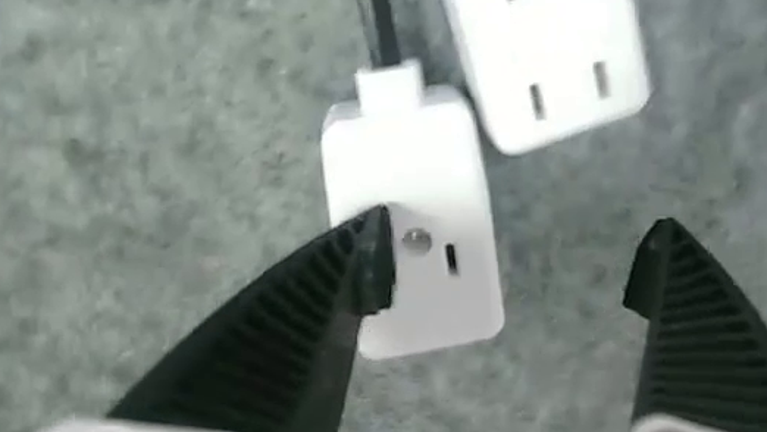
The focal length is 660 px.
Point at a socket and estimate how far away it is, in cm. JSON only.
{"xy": [415, 224], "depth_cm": 12.3}
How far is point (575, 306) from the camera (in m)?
0.16
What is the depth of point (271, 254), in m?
0.14
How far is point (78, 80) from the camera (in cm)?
12.5
